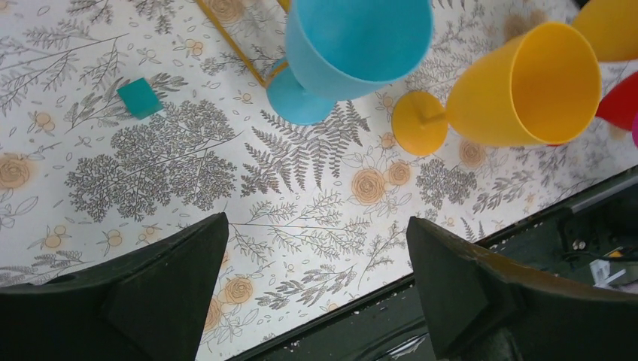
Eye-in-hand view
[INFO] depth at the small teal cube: 27.5 centimeters.
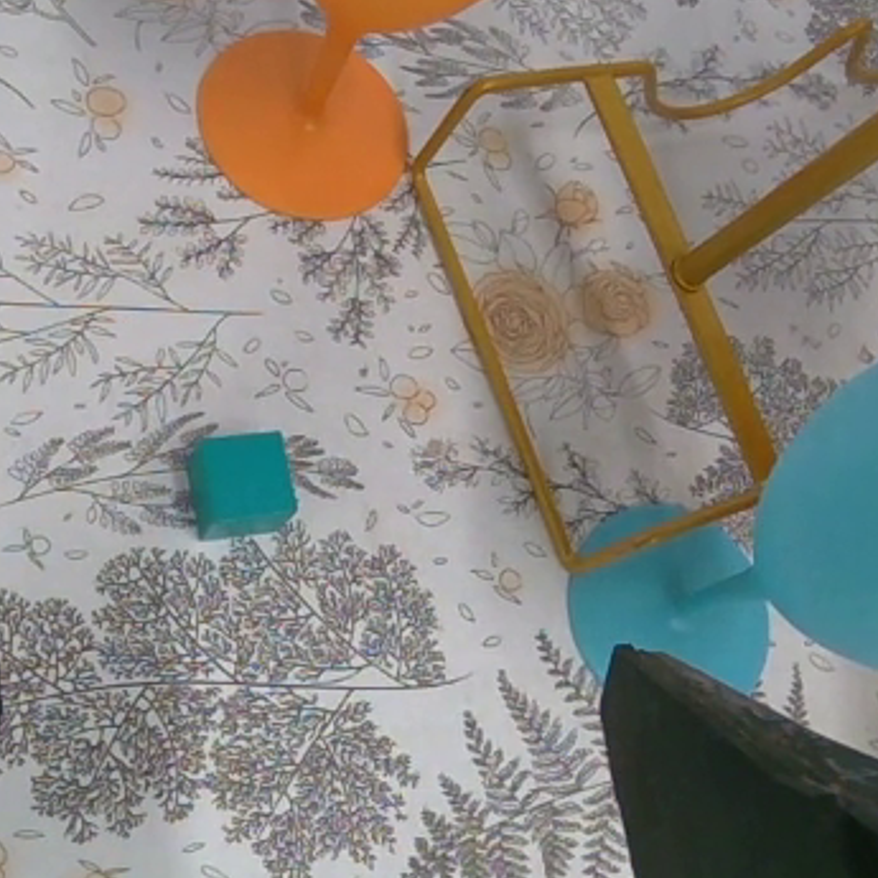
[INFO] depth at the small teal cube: 31.5 centimeters.
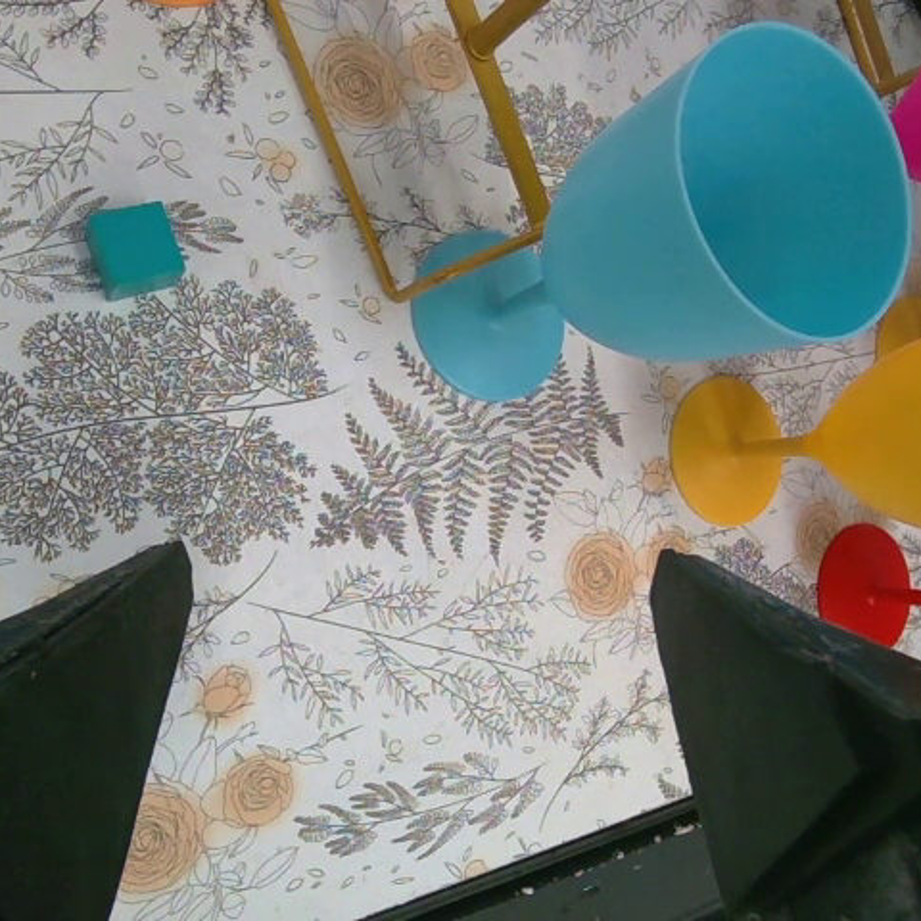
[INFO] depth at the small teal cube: 27.5 centimeters.
